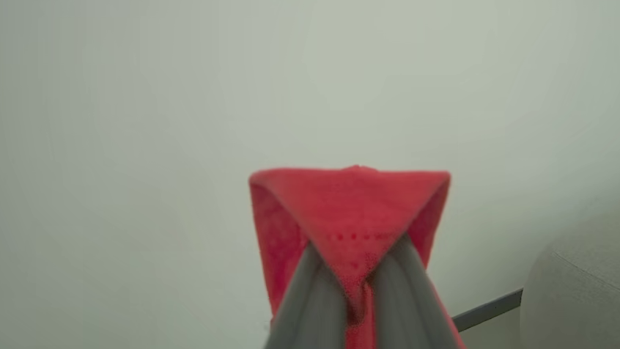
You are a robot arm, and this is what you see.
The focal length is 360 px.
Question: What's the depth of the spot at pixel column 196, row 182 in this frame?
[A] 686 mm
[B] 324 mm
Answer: A

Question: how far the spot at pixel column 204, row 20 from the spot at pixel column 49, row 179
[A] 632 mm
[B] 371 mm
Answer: B

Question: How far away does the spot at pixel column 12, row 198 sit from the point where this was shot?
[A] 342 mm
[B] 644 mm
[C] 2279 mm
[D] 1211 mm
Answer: B

